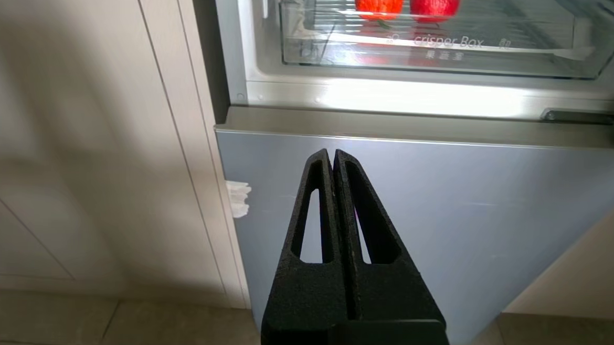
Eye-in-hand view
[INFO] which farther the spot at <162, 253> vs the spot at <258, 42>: the spot at <162, 253>
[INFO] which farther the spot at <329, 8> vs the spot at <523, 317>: the spot at <523, 317>
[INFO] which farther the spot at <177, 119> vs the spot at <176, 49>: the spot at <177, 119>
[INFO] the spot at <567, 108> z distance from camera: 0.482 m
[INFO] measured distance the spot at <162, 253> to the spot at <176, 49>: 0.560 m
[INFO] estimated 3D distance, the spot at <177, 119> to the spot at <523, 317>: 1.120 m
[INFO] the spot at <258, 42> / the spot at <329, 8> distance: 0.140 m
